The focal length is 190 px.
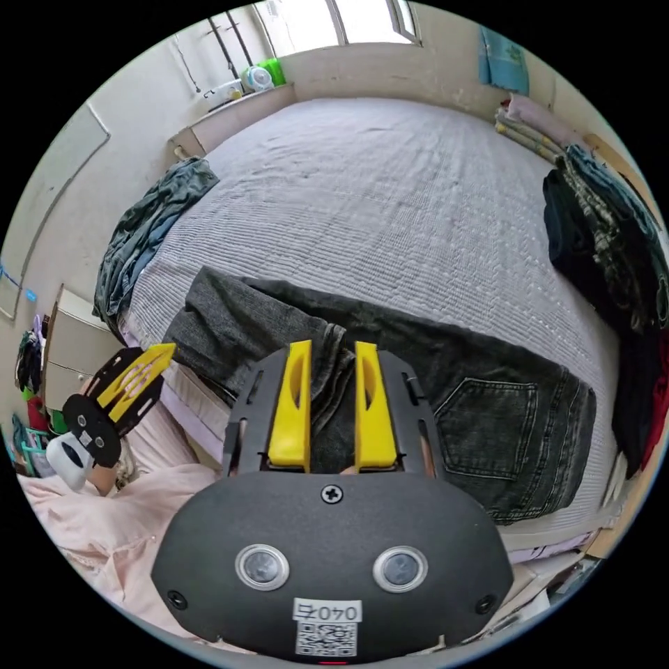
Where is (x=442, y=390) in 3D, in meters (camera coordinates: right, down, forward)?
(0.123, 0.057, 0.200)

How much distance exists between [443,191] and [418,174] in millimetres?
87

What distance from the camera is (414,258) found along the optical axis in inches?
11.10

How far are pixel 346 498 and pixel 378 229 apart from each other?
36.7 cm

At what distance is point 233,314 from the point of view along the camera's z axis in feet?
0.897

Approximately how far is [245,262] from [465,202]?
1.610ft

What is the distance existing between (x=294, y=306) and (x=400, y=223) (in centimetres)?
25.1

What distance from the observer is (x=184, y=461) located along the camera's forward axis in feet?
1.221

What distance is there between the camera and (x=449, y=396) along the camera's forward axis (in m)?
0.196

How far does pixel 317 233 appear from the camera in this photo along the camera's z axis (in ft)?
1.069

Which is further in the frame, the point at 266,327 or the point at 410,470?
the point at 266,327

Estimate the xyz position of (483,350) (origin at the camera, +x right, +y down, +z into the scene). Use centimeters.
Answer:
(17.9, 1.2, 19.4)

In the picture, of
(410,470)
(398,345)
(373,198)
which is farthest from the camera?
(373,198)

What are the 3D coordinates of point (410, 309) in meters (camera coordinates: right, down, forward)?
(0.104, -0.043, 0.254)

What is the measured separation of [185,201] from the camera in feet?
1.539

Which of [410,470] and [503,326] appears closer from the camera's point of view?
[410,470]

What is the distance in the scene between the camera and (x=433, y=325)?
0.694ft

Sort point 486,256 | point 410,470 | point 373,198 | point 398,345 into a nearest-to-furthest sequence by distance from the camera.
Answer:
point 410,470
point 398,345
point 486,256
point 373,198

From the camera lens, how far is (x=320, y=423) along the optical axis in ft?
0.727

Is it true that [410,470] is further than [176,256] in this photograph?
No

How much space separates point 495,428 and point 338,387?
0.199 metres

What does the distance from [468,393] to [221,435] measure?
0.352 metres

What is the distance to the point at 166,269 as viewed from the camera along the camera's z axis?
1.250ft
